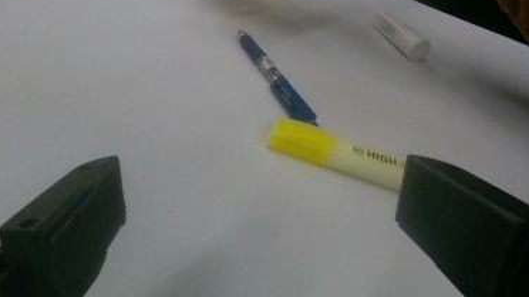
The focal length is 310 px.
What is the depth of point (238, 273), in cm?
14.5
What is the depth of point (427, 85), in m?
0.312
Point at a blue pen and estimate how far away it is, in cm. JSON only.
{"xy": [297, 110], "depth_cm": 23.1}
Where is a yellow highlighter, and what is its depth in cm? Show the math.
Position in the image: (297, 138)
Edge pixels: (333, 168), (343, 138)
Size in pixels = √((343 − 333)² + (168 − 138)²) = 32 px
Real size ≈ 2.1 cm
Distance from the camera = focal length × real size / size in pixels = 310 × 2.1 / 32 = 20.3 cm
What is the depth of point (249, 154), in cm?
20.2
